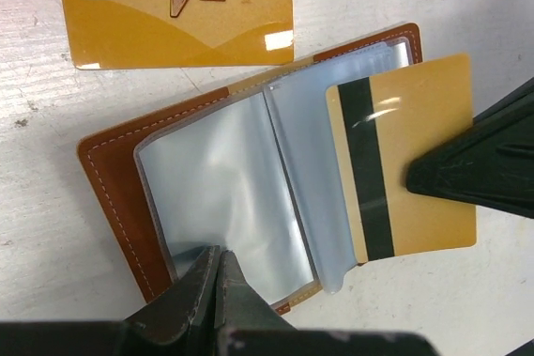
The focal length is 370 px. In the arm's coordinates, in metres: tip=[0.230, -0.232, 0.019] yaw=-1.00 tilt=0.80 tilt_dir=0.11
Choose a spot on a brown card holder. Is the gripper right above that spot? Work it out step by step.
Brown card holder: pixel (105, 152)
Going straight down, the gripper lands at: (213, 253)
Offset right in the image: about -0.041 m
Offset up in the image: about 0.042 m
Image right, in the arm's axes = (cos(yaw), sin(yaw)) = (cos(-1.00), sin(-1.00)) = (0.540, -0.841)
Image up, in the arm's axes = (-sin(yaw), cos(yaw)) = (0.841, 0.540)
Move = offset right * image right + offset up * image up = -0.041 * (0.540, -0.841) + 0.042 * (0.841, 0.540) = (0.013, 0.057) m
Target = tip + move = (0.230, -0.232) + (0.013, 0.057) = (0.243, -0.175) m
Length of the move = sqrt(0.013^2 + 0.057^2) = 0.058 m
Lined up (within 0.02 m)? 0.058 >= 0.02, so no
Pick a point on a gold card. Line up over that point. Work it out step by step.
Gold card: pixel (122, 27)
Going straight down, the gripper lands at: (213, 253)
Offset right in the image: about -0.033 m
Offset up in the image: about 0.083 m
Image right, in the arm's axes = (cos(yaw), sin(yaw)) = (cos(-1.00), sin(-1.00)) = (0.540, -0.841)
Image up, in the arm's axes = (-sin(yaw), cos(yaw)) = (0.841, 0.540)
Move = offset right * image right + offset up * image up = -0.033 * (0.540, -0.841) + 0.083 * (0.841, 0.540) = (0.052, 0.073) m
Target = tip + move = (0.230, -0.232) + (0.052, 0.073) = (0.282, -0.159) m
Length of the move = sqrt(0.052^2 + 0.073^2) = 0.090 m
Lined up to begin with (within 0.02 m)? 0.090 >= 0.02, so no
